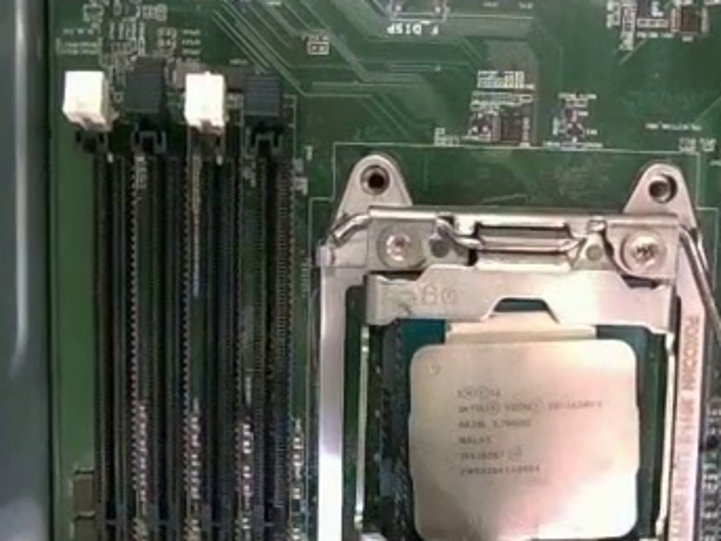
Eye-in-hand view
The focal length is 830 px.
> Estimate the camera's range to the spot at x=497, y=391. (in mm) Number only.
157
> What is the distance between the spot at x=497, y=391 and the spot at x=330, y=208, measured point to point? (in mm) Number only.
48
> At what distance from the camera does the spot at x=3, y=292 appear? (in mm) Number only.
153
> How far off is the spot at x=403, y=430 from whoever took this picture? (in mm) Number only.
161
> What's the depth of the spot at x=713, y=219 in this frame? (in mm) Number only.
161
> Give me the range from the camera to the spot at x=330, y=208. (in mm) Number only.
163
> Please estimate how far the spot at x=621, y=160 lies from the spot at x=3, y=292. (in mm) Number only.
119
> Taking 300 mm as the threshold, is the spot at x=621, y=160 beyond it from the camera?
no
